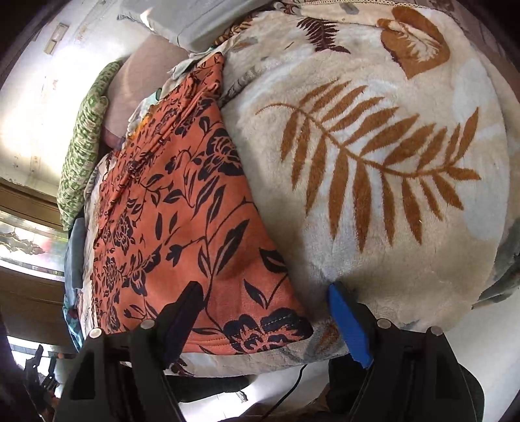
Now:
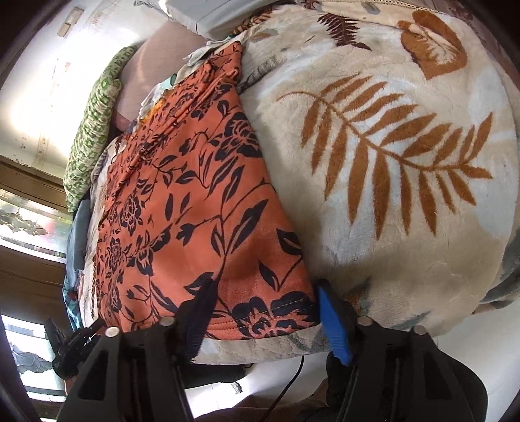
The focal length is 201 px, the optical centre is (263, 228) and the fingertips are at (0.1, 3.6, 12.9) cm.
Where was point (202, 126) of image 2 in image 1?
[186, 144]
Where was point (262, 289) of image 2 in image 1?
[250, 306]
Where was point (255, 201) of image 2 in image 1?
[237, 221]
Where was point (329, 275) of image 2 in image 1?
[316, 289]
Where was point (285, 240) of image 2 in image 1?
[268, 259]
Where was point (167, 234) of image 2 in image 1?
[158, 255]
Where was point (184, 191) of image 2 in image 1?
[171, 210]
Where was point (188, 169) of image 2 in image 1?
[175, 188]
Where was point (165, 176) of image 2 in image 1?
[153, 195]
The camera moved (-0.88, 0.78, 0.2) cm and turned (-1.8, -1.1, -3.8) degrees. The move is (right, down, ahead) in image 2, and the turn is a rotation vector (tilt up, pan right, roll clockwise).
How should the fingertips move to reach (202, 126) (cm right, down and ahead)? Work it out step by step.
Match in image 1: (186, 144)
Lens distortion: too large to triangulate
Depth ≈ 19.8 cm
Right of the camera ≈ -6.9 cm
Down from the camera ≈ -11.5 cm
Offset = (right, down, depth) - fingertips = (-6.9, -11.5, 19.8) - (0.1, 3.6, 12.9) = (-7.0, -15.1, 6.9) cm
If I closed now, would that point be between the fingertips? no
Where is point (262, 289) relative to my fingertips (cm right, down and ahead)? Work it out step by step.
Match in image 1: (250, 306)
Lens distortion: too large to triangulate
Depth ≈ 12.1 cm
Right of the camera = (x - centre x) * depth / focal length = (262 - 263) * 12.1 / 201 = -0.1 cm
Down from the camera = (y - centre y) * depth / focal length = (289 - 228) * 12.1 / 201 = 3.7 cm
Offset = (right, down, depth) - fingertips = (-0.1, 3.7, 12.1) - (0.1, 3.6, 12.9) = (-0.2, 0.1, -0.8) cm
If I closed now, would that point be between the fingertips? yes
